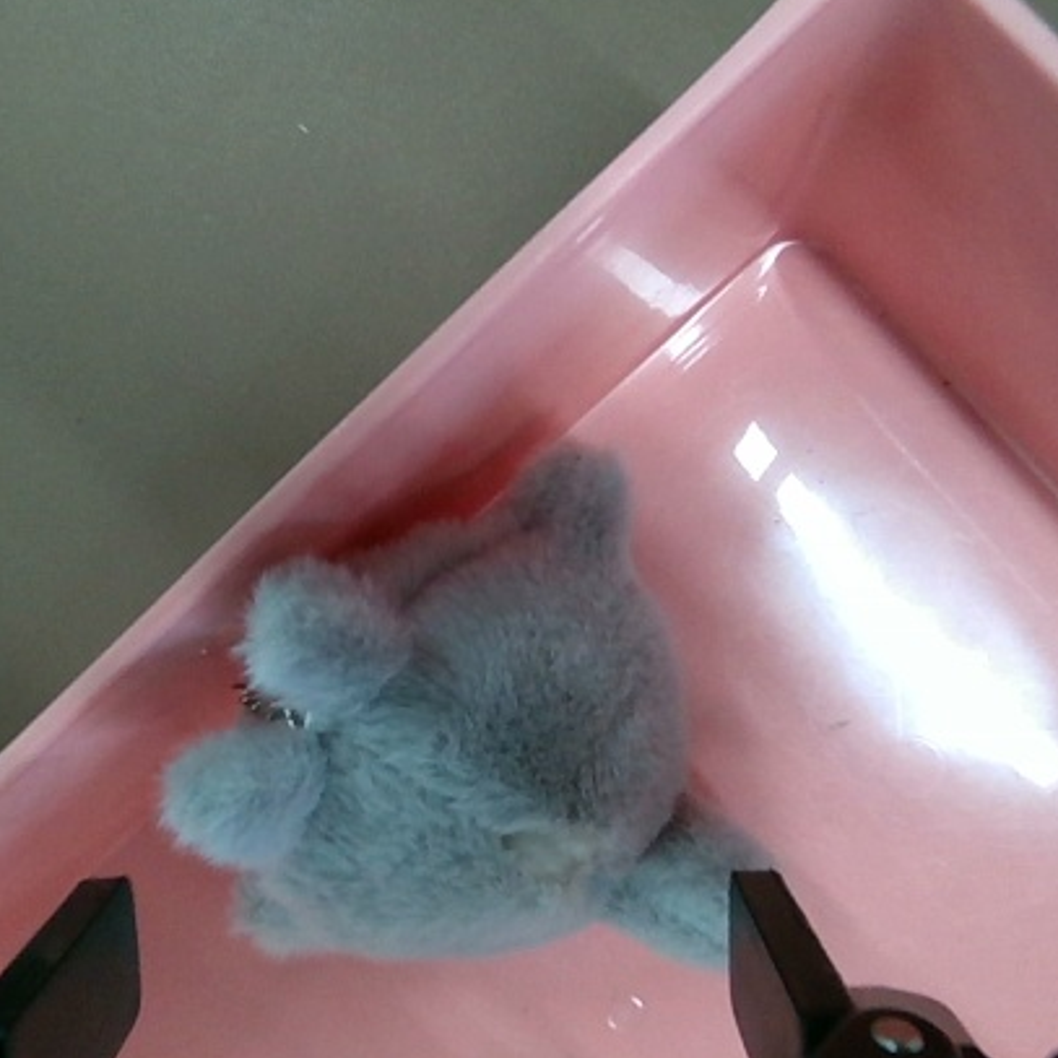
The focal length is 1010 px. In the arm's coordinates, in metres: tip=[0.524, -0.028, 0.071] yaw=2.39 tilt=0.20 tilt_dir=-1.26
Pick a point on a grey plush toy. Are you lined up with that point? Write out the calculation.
Grey plush toy: at (469, 744)
Spot straight below the gripper: (437, 887)
Offset right in the picture ~ 0.007 m
Offset up in the picture ~ 0.025 m
Picture right, in the arm's axes = (cos(yaw), sin(yaw)) = (cos(2.39), sin(2.39)) = (-0.731, 0.683)
Picture up, in the arm's axes = (-sin(yaw), cos(yaw)) = (-0.683, -0.731)
Move = offset right * picture right + offset up * picture up = 0.007 * (-0.731, 0.683) + 0.025 * (-0.683, -0.731) = (-0.022, -0.013) m
Goal = tip + move = (0.524, -0.028) + (-0.022, -0.013) = (0.502, -0.041) m
Distance to move = sqrt((-0.022)**2 + (-0.013)**2) = 0.026 m
Lined up (within 0.02 m)? 0.026 >= 0.02, so no
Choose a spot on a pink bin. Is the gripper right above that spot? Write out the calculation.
Pink bin: at (963, 500)
Spot straight below the gripper: (437, 887)
Offset right in the picture ~ 0.102 m
Offset up in the picture ~ 0.062 m
Picture right, in the arm's axes = (cos(yaw), sin(yaw)) = (cos(2.39), sin(2.39)) = (-0.731, 0.683)
Picture up, in the arm's axes = (-sin(yaw), cos(yaw)) = (-0.683, -0.731)
Move = offset right * picture right + offset up * picture up = 0.102 * (-0.731, 0.683) + 0.062 * (-0.683, -0.731) = (-0.117, 0.024) m
Goal = tip + move = (0.524, -0.028) + (-0.117, 0.024) = (0.407, -0.004) m
Distance to move = sqrt((-0.117)**2 + 0.024**2) = 0.119 m
Lined up (within 0.02 m)? 0.119 >= 0.02, so no
